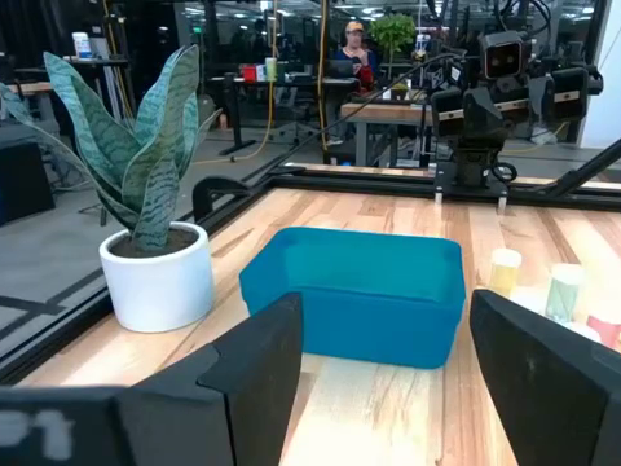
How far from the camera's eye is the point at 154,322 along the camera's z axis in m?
0.401

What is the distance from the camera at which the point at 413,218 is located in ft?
2.152

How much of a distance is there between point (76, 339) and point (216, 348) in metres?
0.387

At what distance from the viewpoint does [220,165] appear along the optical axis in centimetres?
440.1

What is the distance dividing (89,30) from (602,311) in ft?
16.385

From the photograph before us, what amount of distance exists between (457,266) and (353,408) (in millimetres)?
166

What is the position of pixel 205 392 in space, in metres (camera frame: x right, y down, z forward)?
(-0.015, 0.022, 0.060)

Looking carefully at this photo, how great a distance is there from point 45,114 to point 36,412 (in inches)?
175.39

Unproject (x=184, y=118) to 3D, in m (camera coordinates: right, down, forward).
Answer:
(-0.105, -0.097, 0.366)

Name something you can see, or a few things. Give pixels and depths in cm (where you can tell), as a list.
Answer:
- basket [357, 291]
- plant [149, 233]: 39.2 cm

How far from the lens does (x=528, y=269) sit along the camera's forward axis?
48.6cm

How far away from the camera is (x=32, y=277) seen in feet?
8.218

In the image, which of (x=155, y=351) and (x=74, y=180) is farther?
(x=74, y=180)

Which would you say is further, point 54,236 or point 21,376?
point 54,236

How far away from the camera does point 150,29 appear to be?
476.1 cm

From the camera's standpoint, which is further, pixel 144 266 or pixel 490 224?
pixel 490 224

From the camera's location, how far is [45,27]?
3.788 m

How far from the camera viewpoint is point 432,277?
0.425 m
